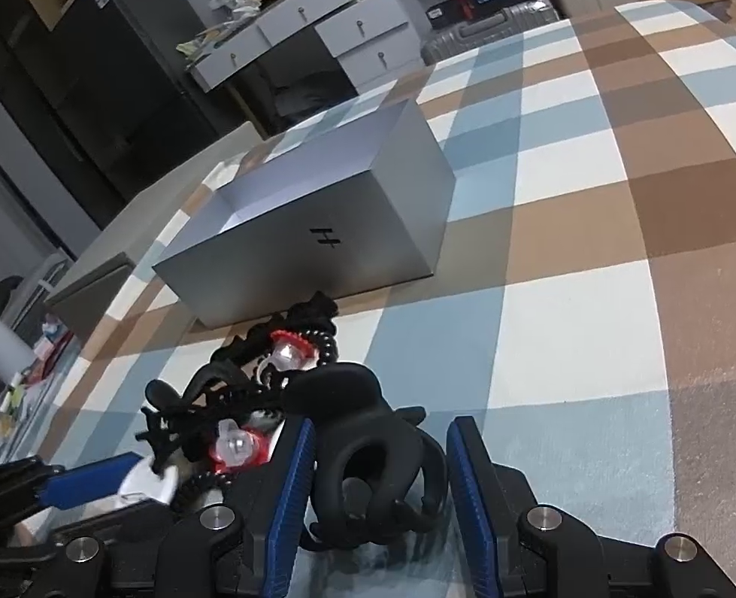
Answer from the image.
Find the distance between the point at (204, 140) and the camera.

About 6.6 ft.

Estimate depth: the point at (384, 51).

About 5.3 ft.

What distance separates the point at (231, 103) from the camera?

About 6.7 ft.

the point at (368, 306) vs the point at (229, 95), which is further away

The point at (229, 95).

depth of the point at (670, 579)

About 0.2 ft.

Estimate how far from the lens the point at (289, 141) is.

About 2.1 ft.

